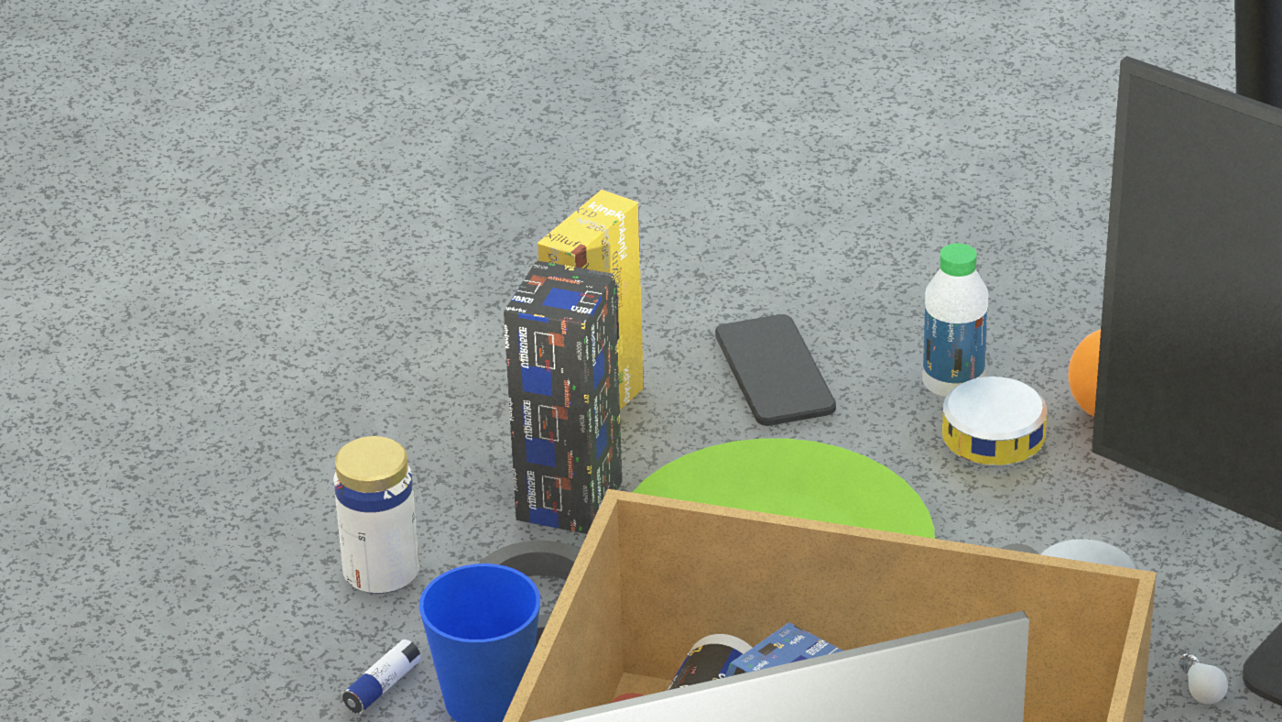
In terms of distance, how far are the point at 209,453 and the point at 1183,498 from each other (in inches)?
31.48

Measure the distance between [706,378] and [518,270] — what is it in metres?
0.236

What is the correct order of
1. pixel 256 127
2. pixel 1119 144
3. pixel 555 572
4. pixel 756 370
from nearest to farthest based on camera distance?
pixel 1119 144 → pixel 555 572 → pixel 756 370 → pixel 256 127

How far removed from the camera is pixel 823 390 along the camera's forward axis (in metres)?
2.731

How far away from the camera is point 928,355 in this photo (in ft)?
8.933

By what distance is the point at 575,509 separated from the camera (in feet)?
8.480

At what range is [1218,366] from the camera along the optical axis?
2.396 metres

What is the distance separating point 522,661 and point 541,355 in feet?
0.838

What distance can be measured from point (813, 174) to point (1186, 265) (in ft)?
2.293

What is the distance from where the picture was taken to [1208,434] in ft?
7.989

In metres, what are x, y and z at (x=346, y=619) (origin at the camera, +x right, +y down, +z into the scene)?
(-0.228, 0.201, 2.519)

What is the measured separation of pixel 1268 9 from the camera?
2.532 m

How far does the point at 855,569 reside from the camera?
2.337 m

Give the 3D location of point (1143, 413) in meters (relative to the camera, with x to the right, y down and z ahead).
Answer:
(0.381, 0.040, 2.466)

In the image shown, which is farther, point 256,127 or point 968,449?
point 256,127

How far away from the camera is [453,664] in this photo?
93.34 inches

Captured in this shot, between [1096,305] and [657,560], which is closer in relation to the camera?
[657,560]
